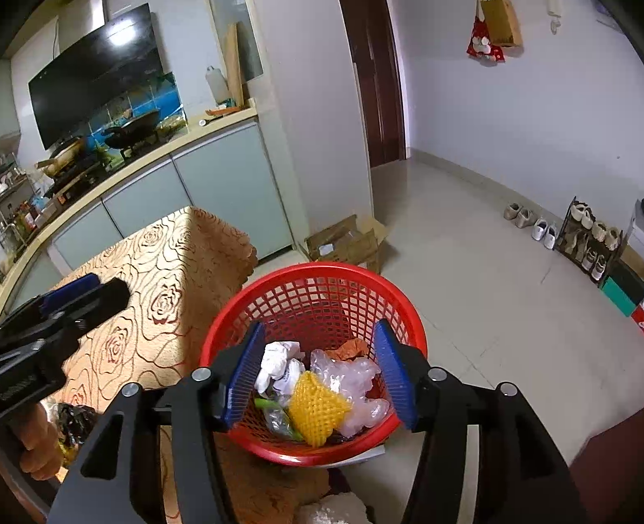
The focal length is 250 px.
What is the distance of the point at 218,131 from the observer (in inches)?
33.61

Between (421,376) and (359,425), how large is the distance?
0.583ft

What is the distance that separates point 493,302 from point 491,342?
0.20 meters

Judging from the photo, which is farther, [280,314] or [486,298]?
[486,298]

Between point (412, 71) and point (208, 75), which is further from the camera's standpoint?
point (412, 71)

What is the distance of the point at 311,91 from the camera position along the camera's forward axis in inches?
27.07

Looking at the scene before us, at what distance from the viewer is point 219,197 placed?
1007 millimetres

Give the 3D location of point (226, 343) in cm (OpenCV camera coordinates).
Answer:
(-9.9, 8.4, 23.9)

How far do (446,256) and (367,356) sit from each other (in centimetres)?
102.7

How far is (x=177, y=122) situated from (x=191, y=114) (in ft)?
0.32

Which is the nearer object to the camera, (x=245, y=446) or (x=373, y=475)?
(x=245, y=446)

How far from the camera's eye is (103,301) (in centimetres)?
9.2

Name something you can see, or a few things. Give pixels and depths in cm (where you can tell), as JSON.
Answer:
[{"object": "red basket", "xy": [318, 273], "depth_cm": 28.2}, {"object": "yellow foam net", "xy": [318, 408]}, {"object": "dark crumpled bag", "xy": [77, 420]}]

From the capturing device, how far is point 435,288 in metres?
1.03

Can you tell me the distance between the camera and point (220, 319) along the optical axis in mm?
241

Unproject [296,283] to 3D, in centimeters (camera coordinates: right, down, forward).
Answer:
(-2.9, 2.4, 28.8)

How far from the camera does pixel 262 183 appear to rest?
1069mm

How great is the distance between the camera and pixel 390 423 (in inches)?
5.75
